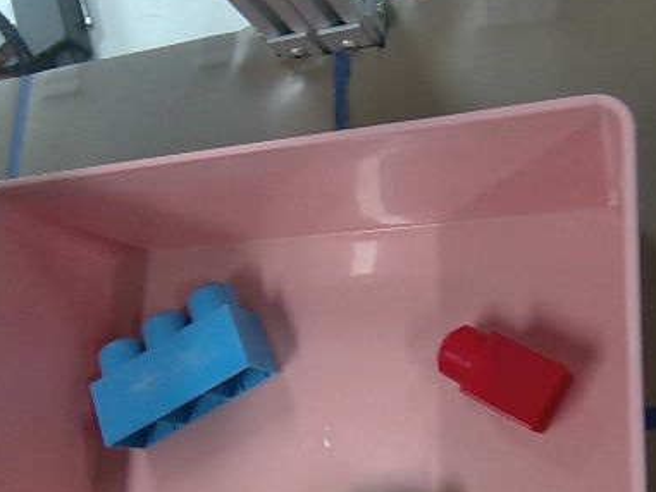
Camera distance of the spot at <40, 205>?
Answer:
16.9in
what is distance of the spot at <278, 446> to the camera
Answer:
16.6in
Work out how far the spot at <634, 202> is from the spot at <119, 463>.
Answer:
12.8in
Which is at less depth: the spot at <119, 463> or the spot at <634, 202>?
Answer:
the spot at <634, 202>
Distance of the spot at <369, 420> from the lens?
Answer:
15.9in
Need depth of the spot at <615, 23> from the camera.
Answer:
15.8in
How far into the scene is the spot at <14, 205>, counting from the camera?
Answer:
16.9in
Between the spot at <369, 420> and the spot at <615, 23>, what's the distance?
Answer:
9.3in
